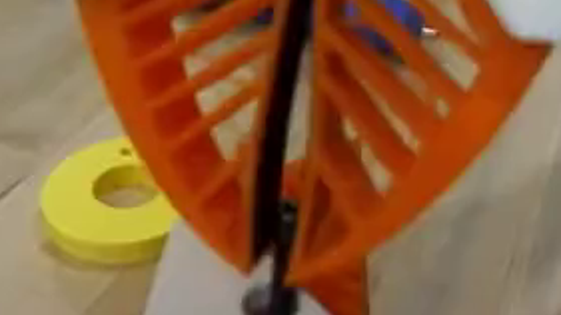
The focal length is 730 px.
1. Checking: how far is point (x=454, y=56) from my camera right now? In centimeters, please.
Roughly 55.3 centimeters.
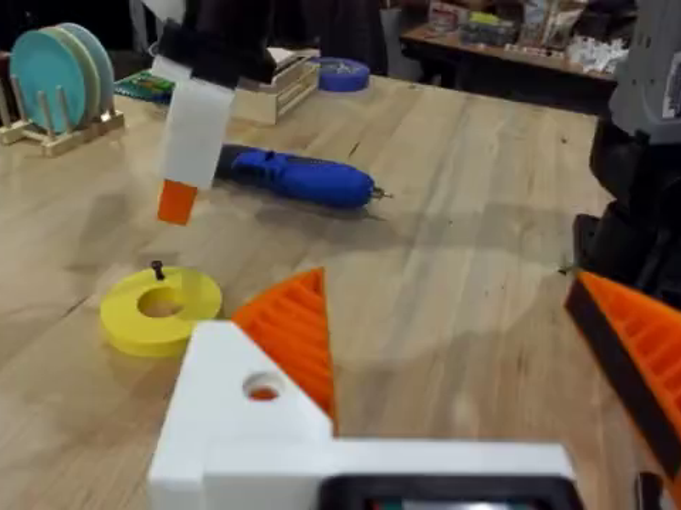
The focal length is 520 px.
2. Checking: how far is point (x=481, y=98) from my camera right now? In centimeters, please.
Roughly 93.1 centimeters.
